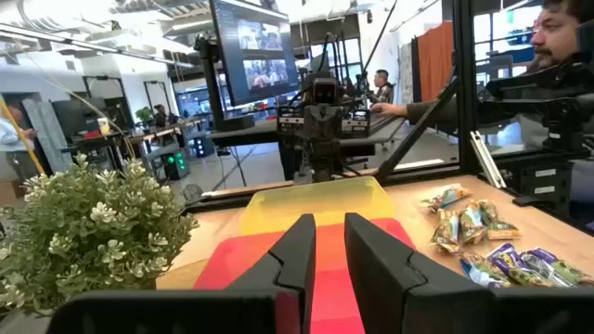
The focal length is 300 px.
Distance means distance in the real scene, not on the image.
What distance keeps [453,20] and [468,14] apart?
31 mm

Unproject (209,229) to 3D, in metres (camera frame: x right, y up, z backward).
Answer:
(-0.204, -0.134, -0.679)

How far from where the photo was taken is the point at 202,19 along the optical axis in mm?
4722

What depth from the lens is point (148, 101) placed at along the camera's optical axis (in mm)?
4747

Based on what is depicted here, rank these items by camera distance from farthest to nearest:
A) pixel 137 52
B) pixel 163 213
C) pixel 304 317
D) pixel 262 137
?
pixel 137 52 → pixel 262 137 → pixel 163 213 → pixel 304 317

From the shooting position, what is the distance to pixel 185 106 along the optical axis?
4.920 meters

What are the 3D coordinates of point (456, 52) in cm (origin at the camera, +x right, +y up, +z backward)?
(36.4, 27.4, -69.1)

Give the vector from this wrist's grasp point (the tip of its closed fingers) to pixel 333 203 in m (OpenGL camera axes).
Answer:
(0.061, -0.050, -0.513)

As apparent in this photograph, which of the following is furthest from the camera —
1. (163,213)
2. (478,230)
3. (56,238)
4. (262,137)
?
(262,137)

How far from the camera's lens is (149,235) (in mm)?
304

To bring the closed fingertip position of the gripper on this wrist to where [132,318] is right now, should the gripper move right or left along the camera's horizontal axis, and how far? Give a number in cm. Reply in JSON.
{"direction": "left", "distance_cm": 3.0}

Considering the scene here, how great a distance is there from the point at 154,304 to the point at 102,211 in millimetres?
291

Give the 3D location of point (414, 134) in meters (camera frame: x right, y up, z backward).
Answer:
(0.283, 0.089, -0.739)

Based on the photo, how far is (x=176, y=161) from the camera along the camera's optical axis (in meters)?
4.168

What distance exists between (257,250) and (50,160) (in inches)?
170.69

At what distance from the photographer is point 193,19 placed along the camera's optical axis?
15.475 ft

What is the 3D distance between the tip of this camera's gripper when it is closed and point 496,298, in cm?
7.6

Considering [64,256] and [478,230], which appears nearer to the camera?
[64,256]

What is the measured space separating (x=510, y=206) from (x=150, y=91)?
17.123 feet

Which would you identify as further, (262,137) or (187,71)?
(187,71)

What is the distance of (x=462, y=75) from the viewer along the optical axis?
2.279 feet

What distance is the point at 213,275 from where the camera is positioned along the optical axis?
385 mm

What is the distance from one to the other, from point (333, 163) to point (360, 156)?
342 mm

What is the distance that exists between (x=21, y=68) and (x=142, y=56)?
4.875ft

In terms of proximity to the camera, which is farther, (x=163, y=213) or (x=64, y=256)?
(x=163, y=213)

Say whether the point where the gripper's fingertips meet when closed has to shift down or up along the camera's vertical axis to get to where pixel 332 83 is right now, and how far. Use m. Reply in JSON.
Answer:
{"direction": "up", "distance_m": 0.188}

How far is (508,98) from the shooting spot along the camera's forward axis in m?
0.781
